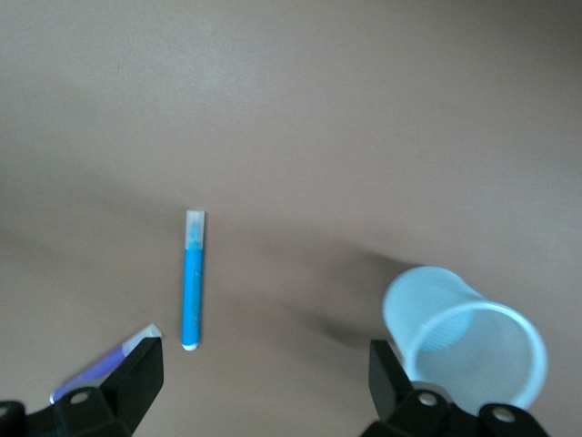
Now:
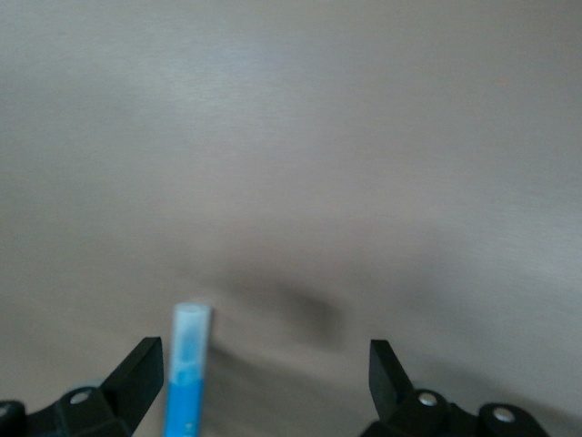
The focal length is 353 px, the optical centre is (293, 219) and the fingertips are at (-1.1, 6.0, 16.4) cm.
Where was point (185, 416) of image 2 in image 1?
[194, 267]
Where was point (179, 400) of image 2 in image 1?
[190, 259]
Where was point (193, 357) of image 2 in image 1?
[196, 236]
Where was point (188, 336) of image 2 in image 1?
[193, 225]
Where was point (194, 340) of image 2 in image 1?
[196, 227]
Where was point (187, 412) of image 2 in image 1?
[195, 265]
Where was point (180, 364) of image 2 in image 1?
[189, 239]
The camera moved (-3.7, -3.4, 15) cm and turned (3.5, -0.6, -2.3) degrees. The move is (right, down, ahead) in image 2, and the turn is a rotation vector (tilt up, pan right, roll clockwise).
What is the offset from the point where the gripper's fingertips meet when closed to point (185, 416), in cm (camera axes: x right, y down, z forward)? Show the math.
Same point in image 1: (194, 267)
Lens distortion: small
Without the rotation = (194, 267) rotated by (-3.5, 0.6, 2.3) degrees = (195, 285)
Shift in y = 285 − 416 = -131 px
Pixels from centre = 285 − 219 = 66 px
Depth = (focal length × move down − pixels from centre × move ahead) ÷ shift = (353 × (-3.4) − 66 × 15) ÷ (-131) = (-1200.2 − 990) ÷ (-131) = -2190.2 ÷ (-131) = 16.7 cm
Right of the camera = (x − centre x) × depth ÷ focal length = (185 − 293) × 16.7 ÷ 353 = -5.1 cm
Down from the camera = (y − centre y) × depth ÷ focal length = (416 − 219) × 16.7 ÷ 353 = 9.3 cm
Offset = (right, down, depth) − fingertips = (-5.1, 9.3, 16.7) − (-1.1, 6.0, 16.4) = (-4.0, 3.3, 0.3) cm
Between the fingers? no
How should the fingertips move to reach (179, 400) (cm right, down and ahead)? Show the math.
Same point in image 1: (190, 259)
Lens distortion: small
Without the rotation = (190, 259) rotated by (-3.5, 0.6, 2.3) degrees = (191, 277)
Shift in y = 277 − 400 = -123 px
Pixels from centre = 277 − 219 = 58 px
Depth = (focal length × move down − pixels from centre × move ahead) ÷ shift = (353 × (-3.4) − 58 × 15) ÷ (-123) = (-1200.2 − 870) ÷ (-123) = -2070.2 ÷ (-123) = 16.8 cm
Right of the camera = (x − centre x) × depth ÷ focal length = (179 − 293) × 16.8 ÷ 353 = -5.4 cm
Down from the camera = (y − centre y) × depth ÷ focal length = (400 − 219) × 16.8 ÷ 353 = 8.6 cm
Offset = (right, down, depth) − fingertips = (-5.4, 8.6, 16.8) − (-1.1, 6.0, 16.4) = (-4.3, 2.6, 0.4) cm
Between the fingers? no
